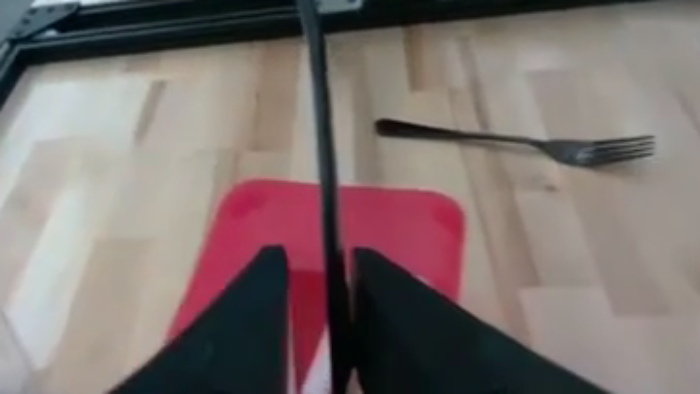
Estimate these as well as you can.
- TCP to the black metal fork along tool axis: 28.4 centimetres
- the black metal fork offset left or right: Right 19.4 centimetres
